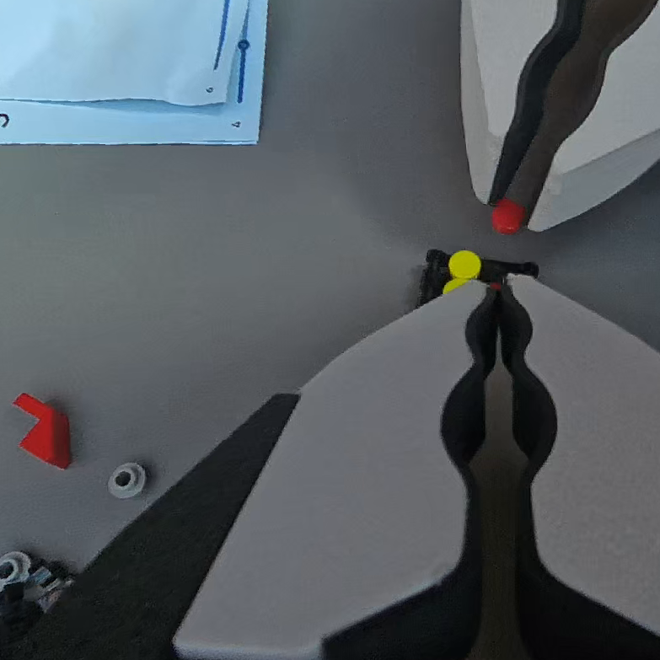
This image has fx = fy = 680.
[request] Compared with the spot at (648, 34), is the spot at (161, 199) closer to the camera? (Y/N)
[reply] N.
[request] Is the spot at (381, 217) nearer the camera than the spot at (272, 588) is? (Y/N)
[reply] N.
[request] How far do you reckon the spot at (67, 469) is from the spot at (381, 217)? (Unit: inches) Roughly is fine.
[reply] I get 4 inches.
